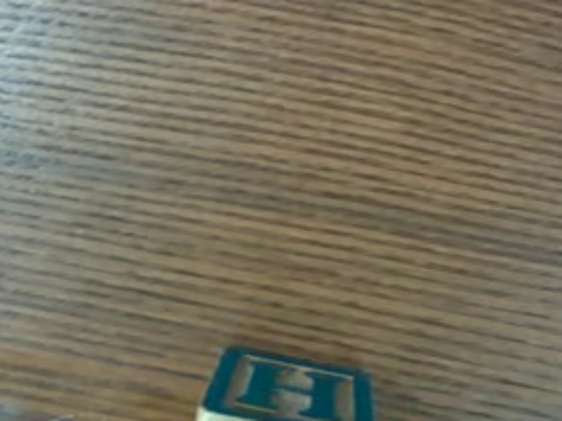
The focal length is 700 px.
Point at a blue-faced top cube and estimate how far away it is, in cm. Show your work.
Position in the image: (295, 392)
Opposite edges: (214, 378), (372, 407)
Apparent span = √((372 − 214)² + (407 − 378)²) = 161 px
Real span ≈ 2.8 cm
Distance = focal length × real span ÷ apparent span = 700 × 2.8 ÷ 161 = 12.2 cm
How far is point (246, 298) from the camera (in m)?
0.14
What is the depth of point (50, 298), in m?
0.14
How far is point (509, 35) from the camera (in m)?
0.12
